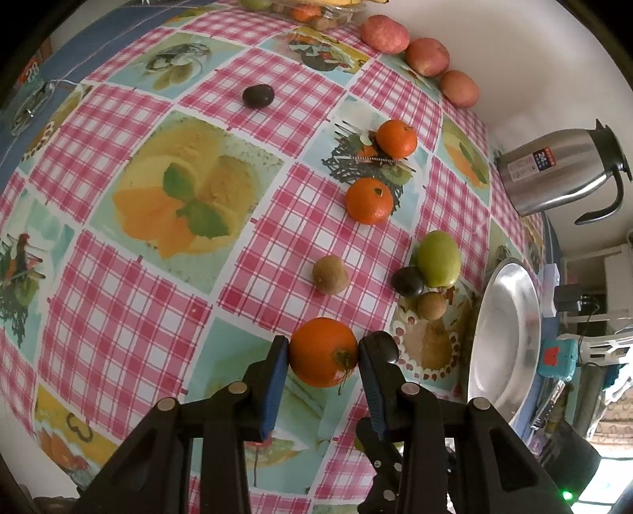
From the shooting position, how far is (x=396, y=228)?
20.5cm

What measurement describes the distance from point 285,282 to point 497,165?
437 mm

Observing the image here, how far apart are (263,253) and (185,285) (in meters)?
0.06

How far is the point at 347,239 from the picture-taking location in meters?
0.18

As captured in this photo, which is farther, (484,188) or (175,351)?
(484,188)

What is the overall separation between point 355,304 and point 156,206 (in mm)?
163

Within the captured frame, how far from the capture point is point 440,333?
0.21 metres

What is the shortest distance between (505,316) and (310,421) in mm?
296

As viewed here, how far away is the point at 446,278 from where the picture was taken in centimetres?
18.1

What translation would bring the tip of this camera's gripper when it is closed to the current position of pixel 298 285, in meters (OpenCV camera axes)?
(-0.015, -0.030, 0.036)

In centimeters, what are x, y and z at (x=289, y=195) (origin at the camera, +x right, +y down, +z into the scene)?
(-2.4, -6.1, 17.1)

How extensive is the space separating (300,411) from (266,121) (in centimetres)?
23.0

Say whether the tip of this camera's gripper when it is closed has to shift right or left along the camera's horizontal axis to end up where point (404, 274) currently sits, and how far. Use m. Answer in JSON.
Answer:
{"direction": "right", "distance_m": 0.066}

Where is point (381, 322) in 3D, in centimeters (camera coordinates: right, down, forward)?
(4.8, 3.6, 18.9)

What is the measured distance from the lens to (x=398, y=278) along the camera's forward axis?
18.5cm

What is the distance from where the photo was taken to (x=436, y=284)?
18.6 cm

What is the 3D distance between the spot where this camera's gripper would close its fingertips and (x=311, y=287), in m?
0.05

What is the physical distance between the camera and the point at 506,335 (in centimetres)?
26.8

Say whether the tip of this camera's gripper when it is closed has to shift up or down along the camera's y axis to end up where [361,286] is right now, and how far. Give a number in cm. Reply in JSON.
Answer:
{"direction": "up", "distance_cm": 2.8}

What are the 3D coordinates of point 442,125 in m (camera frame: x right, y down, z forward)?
(0.171, -0.214, 0.259)

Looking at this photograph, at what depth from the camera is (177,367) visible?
0.420 feet

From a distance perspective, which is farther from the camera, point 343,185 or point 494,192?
point 494,192

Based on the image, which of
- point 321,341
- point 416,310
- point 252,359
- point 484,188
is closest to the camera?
point 321,341

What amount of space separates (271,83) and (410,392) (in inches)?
10.30

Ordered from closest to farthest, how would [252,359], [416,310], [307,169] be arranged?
1. [252,359]
2. [307,169]
3. [416,310]

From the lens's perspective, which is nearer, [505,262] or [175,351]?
[175,351]

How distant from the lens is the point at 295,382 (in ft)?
0.52
